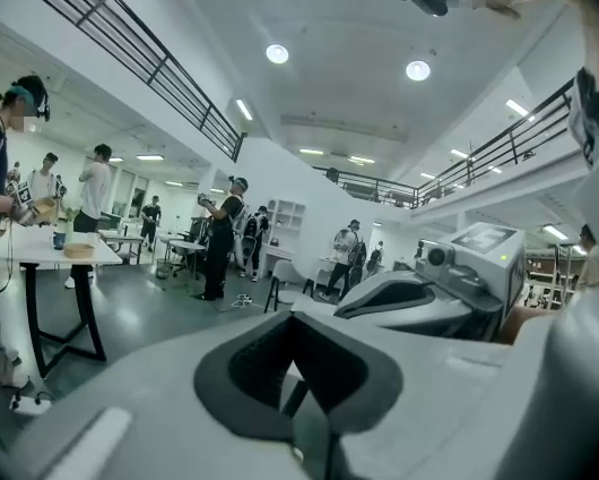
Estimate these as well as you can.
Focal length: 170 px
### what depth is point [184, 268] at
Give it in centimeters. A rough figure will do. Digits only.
261

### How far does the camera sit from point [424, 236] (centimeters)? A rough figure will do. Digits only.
534

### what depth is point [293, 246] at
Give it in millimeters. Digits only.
3879

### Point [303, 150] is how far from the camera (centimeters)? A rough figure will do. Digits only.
740

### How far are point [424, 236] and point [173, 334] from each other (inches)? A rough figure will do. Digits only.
274

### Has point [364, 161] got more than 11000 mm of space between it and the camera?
no

